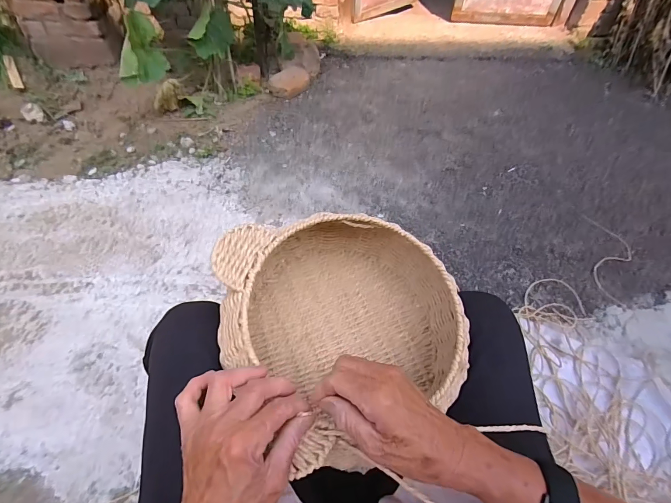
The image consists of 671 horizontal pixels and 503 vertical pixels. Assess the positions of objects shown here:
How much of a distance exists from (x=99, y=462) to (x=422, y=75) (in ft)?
6.876

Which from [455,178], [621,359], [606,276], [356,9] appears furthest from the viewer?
[356,9]

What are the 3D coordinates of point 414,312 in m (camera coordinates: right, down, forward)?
(0.122, 0.094, 0.530)

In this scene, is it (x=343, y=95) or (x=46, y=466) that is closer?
(x=46, y=466)

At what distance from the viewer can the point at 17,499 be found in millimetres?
726

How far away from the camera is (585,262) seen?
1.182 metres

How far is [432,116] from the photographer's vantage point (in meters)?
1.645

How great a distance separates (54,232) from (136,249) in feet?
0.973

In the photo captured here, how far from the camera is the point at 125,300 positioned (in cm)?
98.3

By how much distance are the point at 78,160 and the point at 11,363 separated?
0.829 meters

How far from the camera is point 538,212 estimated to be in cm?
129.6

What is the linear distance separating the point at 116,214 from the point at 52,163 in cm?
44.1

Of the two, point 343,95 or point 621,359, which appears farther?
point 343,95

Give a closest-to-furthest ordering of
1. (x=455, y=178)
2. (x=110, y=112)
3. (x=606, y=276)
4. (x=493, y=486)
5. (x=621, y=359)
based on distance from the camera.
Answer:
(x=493, y=486) → (x=621, y=359) → (x=606, y=276) → (x=455, y=178) → (x=110, y=112)

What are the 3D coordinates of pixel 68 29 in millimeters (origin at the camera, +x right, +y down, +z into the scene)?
(-1271, -1060, 1666)

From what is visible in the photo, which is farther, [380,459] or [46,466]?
[46,466]

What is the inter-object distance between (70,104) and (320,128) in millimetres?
1156

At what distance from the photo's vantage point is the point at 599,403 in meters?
0.859

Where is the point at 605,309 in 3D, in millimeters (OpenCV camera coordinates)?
(858, 183, 1073)

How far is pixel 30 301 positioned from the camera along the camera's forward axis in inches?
38.33

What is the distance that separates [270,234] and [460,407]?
300mm

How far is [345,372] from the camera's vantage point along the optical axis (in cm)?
29.5

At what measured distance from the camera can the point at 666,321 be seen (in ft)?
3.493
